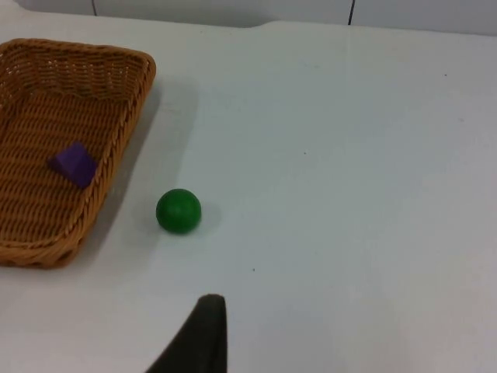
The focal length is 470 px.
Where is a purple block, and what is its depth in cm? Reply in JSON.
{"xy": [73, 162], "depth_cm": 48.8}
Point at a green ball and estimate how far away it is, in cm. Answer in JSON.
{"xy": [178, 210], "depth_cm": 44.2}
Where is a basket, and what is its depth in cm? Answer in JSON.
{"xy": [67, 92], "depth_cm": 59.9}
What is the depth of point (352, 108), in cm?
60.5
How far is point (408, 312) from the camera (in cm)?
41.4
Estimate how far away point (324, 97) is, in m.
0.62
